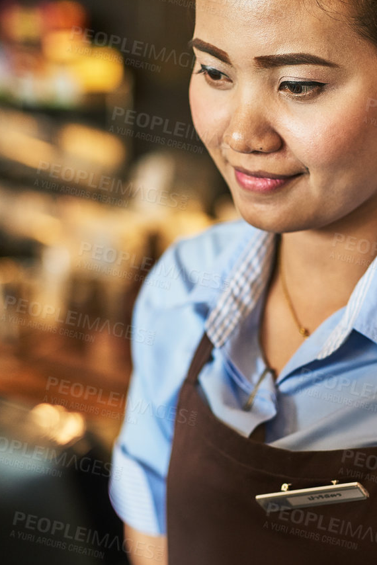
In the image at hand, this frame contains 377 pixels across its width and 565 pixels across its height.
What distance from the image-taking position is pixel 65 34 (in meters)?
2.83

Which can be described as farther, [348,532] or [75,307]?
[75,307]

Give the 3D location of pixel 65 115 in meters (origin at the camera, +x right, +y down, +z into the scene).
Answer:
(-0.35, -0.48, 2.92)

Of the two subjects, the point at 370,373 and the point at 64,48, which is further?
the point at 64,48

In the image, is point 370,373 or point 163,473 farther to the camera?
point 163,473

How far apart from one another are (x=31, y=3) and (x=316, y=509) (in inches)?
91.6

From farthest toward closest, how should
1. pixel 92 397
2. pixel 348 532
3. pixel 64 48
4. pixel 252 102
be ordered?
1. pixel 64 48
2. pixel 92 397
3. pixel 348 532
4. pixel 252 102

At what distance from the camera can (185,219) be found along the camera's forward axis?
8.36ft

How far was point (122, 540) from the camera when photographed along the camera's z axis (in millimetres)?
1038

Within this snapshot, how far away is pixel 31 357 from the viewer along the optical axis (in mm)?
2503

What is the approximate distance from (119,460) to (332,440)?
322mm

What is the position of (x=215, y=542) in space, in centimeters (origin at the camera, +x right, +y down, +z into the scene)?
(3, 26, 98)

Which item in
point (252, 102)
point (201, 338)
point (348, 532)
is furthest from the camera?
point (201, 338)

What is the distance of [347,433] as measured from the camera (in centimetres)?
88

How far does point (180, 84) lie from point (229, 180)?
1.96m

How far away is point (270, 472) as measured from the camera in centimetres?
89

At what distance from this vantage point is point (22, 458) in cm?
84

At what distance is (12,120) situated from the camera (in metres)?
2.98

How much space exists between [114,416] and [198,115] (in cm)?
148

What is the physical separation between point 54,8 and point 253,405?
212 centimetres

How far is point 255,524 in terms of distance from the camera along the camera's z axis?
0.94m

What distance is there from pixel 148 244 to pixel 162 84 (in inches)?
19.2

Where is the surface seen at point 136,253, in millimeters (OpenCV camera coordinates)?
(-130, -73, 2525)
